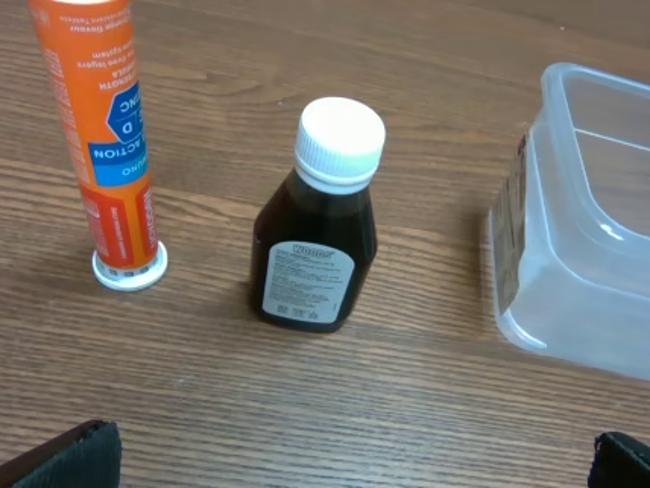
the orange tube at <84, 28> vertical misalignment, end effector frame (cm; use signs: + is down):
-7.4
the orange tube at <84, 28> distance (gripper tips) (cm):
13.6
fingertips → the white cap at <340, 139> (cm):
10.1
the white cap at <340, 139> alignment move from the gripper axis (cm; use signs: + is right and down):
-0.3, -4.1
